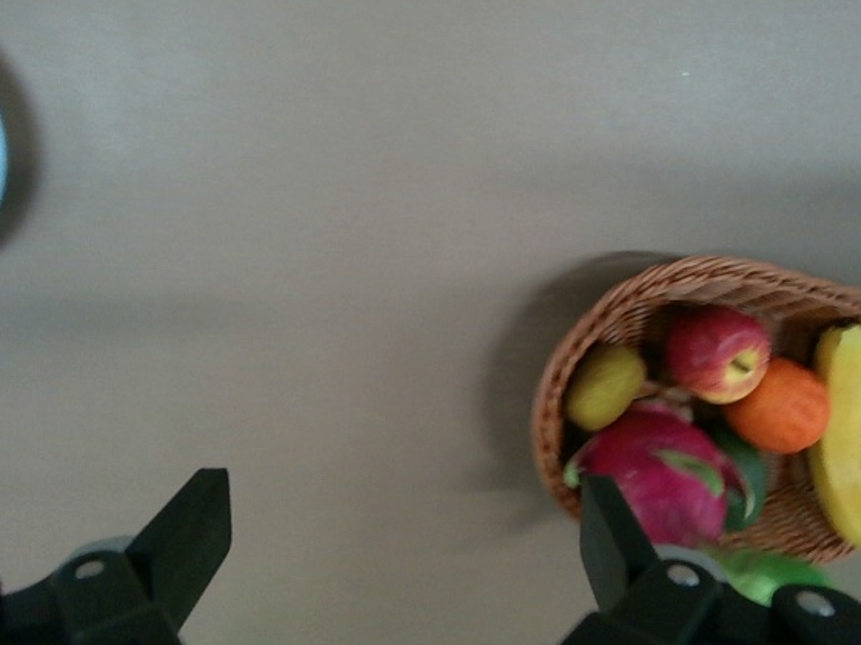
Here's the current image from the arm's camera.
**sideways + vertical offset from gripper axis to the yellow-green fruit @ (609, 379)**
12.9 cm to the right, then 3.1 cm down

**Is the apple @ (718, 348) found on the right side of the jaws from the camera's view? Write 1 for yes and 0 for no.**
1

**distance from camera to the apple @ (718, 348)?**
42.2 cm

